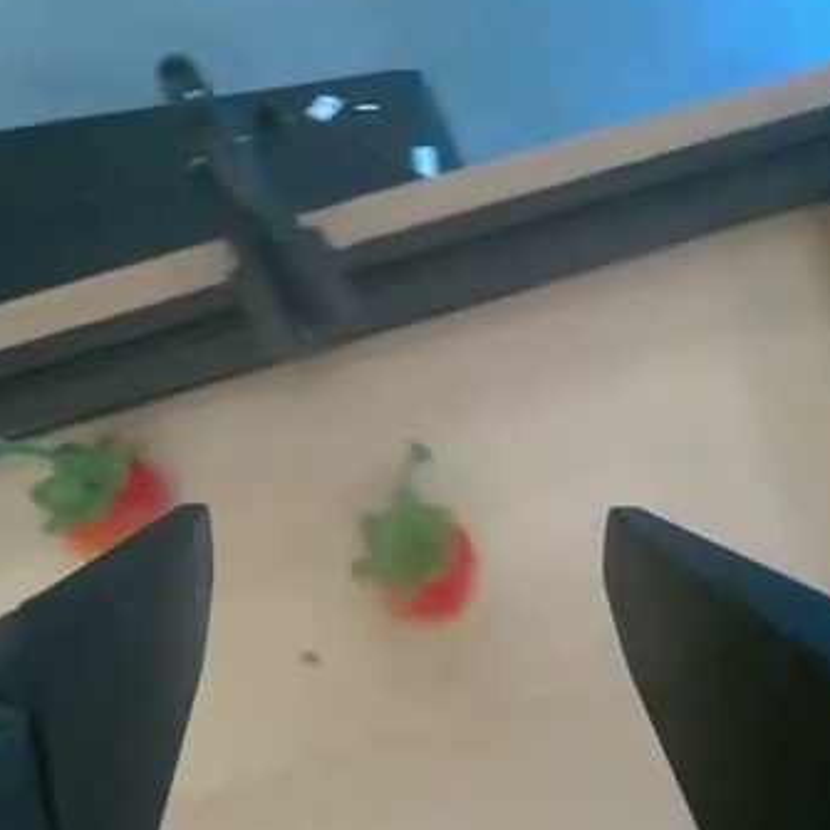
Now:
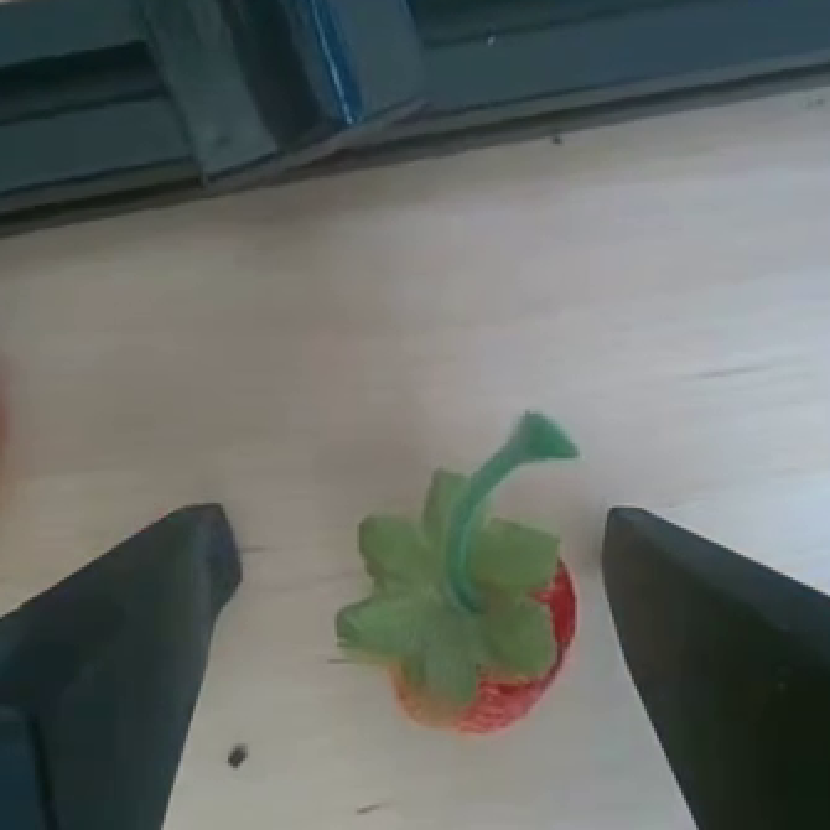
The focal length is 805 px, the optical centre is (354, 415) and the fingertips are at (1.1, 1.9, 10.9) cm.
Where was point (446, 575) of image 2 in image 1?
[403, 538]
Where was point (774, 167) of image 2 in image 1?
[560, 323]
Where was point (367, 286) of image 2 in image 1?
[359, 401]
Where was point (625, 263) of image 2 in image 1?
[489, 376]
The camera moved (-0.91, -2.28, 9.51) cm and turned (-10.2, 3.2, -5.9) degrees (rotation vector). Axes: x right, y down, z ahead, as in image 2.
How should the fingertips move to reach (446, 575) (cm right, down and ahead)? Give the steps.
Same point in image 1: (403, 538)
Lens distortion: small
Corrected for the turn = (403, 538) rotated by (10.2, -3.2, 5.9) degrees = (352, 396)
Parallax in y = 396 − 575 = -179 px
Pixels from centre = 396 − 415 = -19 px
Depth = (focal length × move down − pixels from centre × move ahead) ÷ parallax = (805 × (-2.28) − (-19) × 9.51) ÷ (-179) = (-1835.4 − (-180.69)) ÷ (-179) = -1654.71 ÷ (-179) = 9.2 cm
Right of the camera = (x − centre x) × depth ÷ focal length = (446 − 354) × 9.2 ÷ 805 = 1.1 cm
Down from the camera = (y − centre y) × depth ÷ focal length = (575 − 415) × 9.2 ÷ 805 = 1.8 cm
From the fingertips = (right, down, depth) − fingertips = (1.1, 1.8, 9.2) − (1.1, 1.9, 10.9) = (0.0, -0.1, -1.7) cm
If I closed now, would that point be between the fingertips? yes
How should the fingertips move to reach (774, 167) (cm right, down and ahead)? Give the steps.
Same point in image 1: (560, 323)
Lens distortion: small
Corrected for the turn = (560, 323) rotated by (10.2, -3.2, 5.9) degrees = (535, 196)
Parallax in x = 535 − 774 = -239 px
Pixels from centre = 535 − 354 = 181 px
Depth = (focal length × move right − pixels from centre × move ahead) ÷ parallax = (805 × (-0.91) − 181 × 9.51) ÷ (-239) = (-732.55 − 1721.31) ÷ (-239) = -2453.86 ÷ (-239) = 10.3 cm
Right of the camera = (x − centre x) × depth ÷ focal length = (774 − 354) × 10.3 ÷ 805 = 5.4 cm
Down from the camera = (y − centre y) × depth ÷ focal length = (167 − 415) × 10.3 ÷ 805 = -3.2 cm
From the fingertips = (right, down, depth) − fingertips = (5.4, -3.2, 10.3) − (1.1, 1.9, 10.9) = (4.3, -5.1, -0.6) cm
If I closed now, would that point be between the fingertips? no
